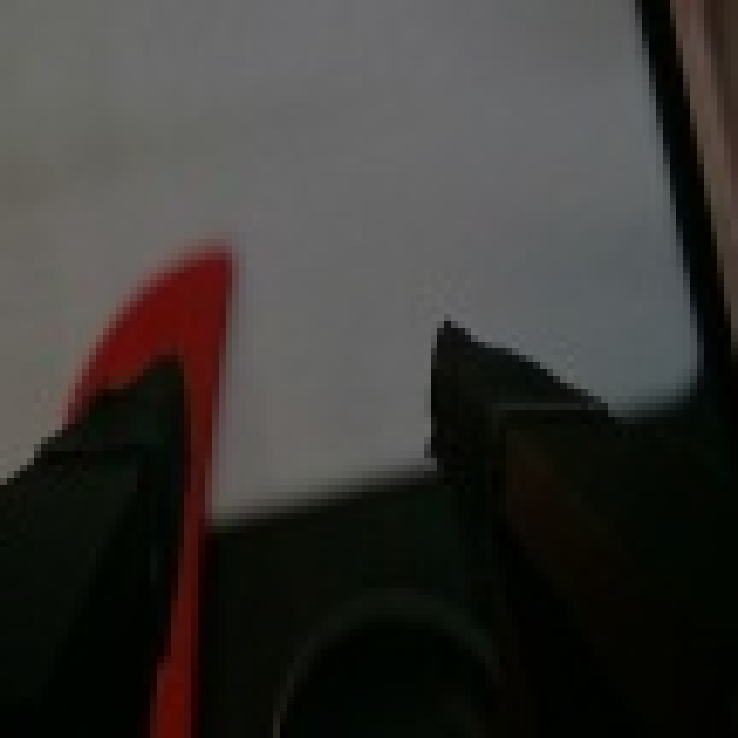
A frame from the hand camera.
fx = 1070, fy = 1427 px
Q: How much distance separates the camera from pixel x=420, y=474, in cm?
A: 26.1cm
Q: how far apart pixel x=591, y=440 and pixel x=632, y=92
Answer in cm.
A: 16.3cm
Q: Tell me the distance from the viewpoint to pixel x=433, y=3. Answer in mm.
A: 260mm
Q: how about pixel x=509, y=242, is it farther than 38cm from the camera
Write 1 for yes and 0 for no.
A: 0
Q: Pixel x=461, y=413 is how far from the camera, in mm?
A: 133mm
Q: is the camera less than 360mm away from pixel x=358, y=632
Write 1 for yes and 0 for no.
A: 1
